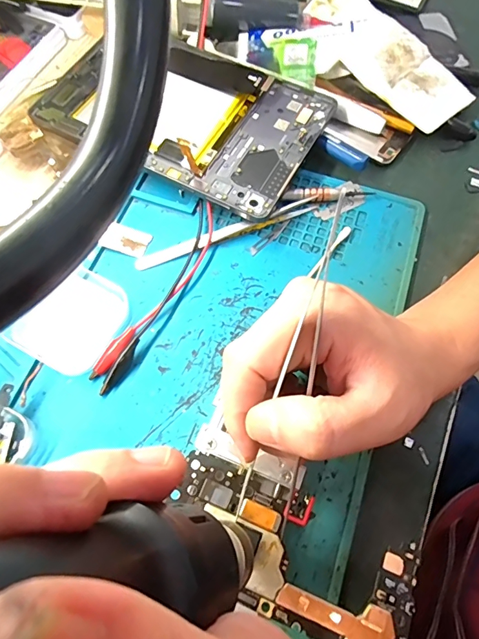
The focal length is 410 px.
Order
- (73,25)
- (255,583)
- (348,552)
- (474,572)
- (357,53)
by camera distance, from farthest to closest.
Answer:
(73,25)
(357,53)
(474,572)
(348,552)
(255,583)

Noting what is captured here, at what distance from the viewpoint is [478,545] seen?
0.288 meters

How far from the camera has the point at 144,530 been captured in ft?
0.284

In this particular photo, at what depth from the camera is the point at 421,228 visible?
0.300 metres

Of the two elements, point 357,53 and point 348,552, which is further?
point 357,53

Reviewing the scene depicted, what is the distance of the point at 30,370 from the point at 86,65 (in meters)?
0.253

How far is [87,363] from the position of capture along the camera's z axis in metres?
0.258

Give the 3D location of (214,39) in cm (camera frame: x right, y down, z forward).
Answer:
(-2.2, -25.1, 37.1)

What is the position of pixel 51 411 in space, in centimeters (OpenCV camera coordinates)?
(-11.2, 5.5, 24.7)

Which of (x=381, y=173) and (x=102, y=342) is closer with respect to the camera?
(x=102, y=342)

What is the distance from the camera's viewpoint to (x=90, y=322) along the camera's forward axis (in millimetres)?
266

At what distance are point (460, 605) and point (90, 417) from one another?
27.2cm

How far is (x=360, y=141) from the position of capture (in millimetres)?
335

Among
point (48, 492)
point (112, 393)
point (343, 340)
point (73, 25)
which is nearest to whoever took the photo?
point (48, 492)

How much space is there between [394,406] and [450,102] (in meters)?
0.289

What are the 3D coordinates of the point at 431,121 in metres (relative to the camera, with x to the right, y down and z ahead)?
(0.148, -0.153, 0.320)

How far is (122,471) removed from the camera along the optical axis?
0.096 m

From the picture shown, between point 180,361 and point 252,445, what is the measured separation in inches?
4.06

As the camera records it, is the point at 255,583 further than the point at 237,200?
No

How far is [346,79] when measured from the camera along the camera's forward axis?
348 millimetres

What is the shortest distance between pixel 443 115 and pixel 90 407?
1.110 feet

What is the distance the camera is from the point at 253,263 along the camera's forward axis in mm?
289
